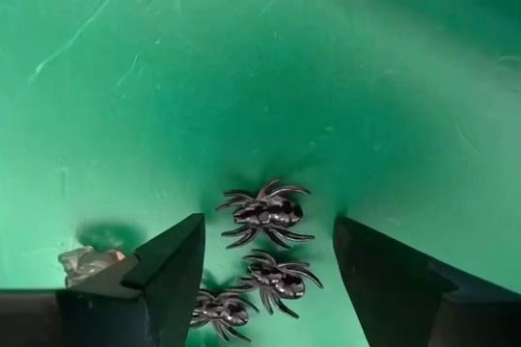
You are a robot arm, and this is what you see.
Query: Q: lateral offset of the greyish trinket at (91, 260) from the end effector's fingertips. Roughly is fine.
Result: 6 cm to the left
